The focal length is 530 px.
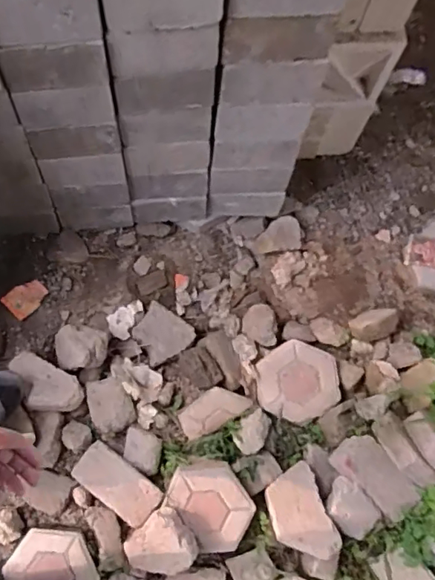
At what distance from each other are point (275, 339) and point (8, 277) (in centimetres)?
72.9

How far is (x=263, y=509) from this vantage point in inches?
49.28

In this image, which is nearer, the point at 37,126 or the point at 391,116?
the point at 37,126

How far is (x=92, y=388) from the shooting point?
4.184 ft

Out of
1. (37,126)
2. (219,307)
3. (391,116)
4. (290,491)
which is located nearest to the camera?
(37,126)

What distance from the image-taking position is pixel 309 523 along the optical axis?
1.20m

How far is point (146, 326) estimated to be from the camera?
139.8cm

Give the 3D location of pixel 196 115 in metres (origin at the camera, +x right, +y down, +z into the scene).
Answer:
(-0.057, -0.351, 1.169)

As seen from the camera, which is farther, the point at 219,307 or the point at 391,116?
the point at 391,116

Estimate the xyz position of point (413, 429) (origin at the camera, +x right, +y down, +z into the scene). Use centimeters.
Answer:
(43.9, 33.6, 127.2)

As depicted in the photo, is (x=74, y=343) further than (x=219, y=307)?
No

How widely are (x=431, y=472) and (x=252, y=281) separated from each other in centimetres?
64.4

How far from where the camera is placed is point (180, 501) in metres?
1.19

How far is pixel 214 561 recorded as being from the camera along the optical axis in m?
1.20

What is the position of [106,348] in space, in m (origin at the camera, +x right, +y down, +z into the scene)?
(-0.288, 0.158, 1.305)

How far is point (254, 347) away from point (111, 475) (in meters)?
0.49

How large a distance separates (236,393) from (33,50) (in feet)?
2.89

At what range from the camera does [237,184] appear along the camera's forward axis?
1.40 meters

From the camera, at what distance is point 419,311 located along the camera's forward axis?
4.975 ft

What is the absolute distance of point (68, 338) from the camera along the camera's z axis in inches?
50.49

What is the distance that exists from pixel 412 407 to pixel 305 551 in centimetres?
45.5

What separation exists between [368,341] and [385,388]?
13.1 cm

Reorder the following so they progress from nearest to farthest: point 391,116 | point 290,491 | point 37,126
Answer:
point 37,126 → point 290,491 → point 391,116
